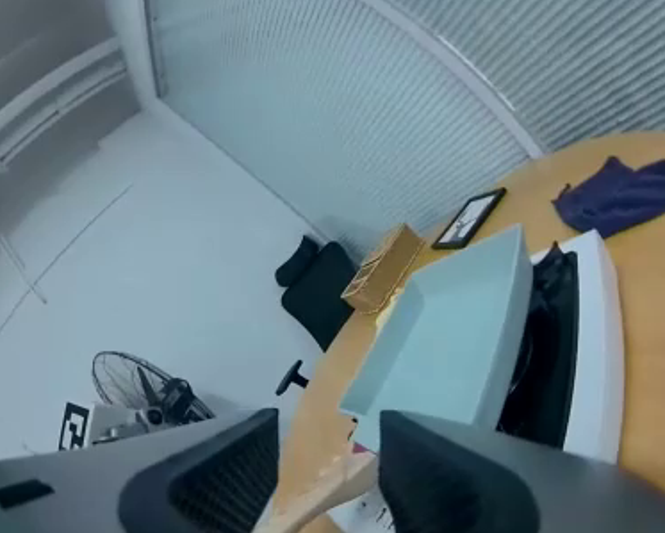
Quick one: the spot at (393, 214) or the pan seen at (450, 327), which is farther out from the camera?
The spot at (393, 214)

Is the spot at (546, 205) nearer than 30 centimeters to the camera or not?
No

What's farther from the viewpoint: the spot at (378, 123) or the spot at (221, 482)?
The spot at (378, 123)

From the camera's point of view, which is nearer: the spot at (496, 145) or the spot at (551, 359)?
The spot at (551, 359)

